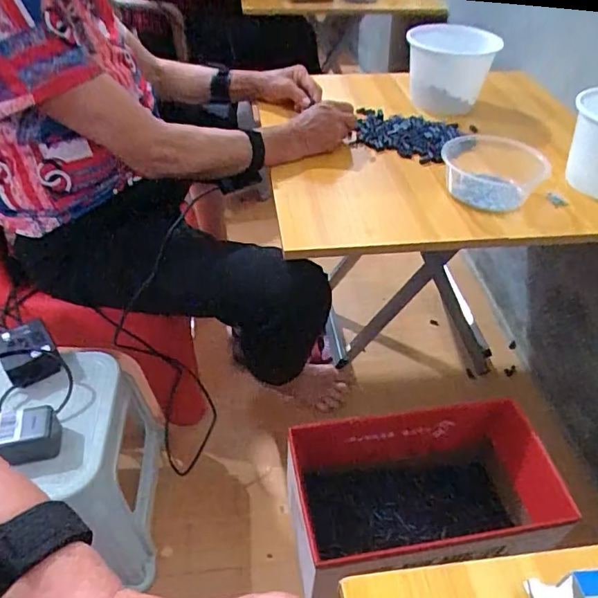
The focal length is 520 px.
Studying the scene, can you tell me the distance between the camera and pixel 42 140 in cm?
78.2

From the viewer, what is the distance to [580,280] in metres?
1.065

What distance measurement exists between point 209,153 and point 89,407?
1.410ft

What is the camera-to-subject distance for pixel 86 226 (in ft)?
2.665

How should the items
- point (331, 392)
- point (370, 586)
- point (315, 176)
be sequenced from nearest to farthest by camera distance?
point (370, 586) < point (315, 176) < point (331, 392)

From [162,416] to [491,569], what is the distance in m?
0.775

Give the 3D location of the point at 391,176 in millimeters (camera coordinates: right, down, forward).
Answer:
(157, -209, 886)

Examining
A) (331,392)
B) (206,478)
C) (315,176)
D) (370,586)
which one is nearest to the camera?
(370,586)

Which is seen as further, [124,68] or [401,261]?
[401,261]

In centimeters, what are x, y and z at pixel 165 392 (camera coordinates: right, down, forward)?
(-25.7, 18.1, 100.6)

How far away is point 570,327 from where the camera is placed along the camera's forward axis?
1.103 metres

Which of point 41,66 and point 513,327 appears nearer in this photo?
point 41,66

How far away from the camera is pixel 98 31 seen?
31.65 inches

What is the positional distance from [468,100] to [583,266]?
0.405 meters

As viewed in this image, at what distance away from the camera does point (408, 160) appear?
880 millimetres

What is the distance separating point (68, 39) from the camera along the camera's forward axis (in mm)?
671

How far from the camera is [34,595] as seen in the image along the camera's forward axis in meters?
0.210

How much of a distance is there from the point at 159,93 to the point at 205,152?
1.448ft

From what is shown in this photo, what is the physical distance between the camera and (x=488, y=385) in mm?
1190

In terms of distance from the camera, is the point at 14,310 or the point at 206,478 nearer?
the point at 14,310

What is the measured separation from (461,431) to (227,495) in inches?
17.54

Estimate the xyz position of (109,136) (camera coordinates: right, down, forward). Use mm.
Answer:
(-269, -231, 739)

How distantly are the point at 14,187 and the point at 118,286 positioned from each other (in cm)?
21.1
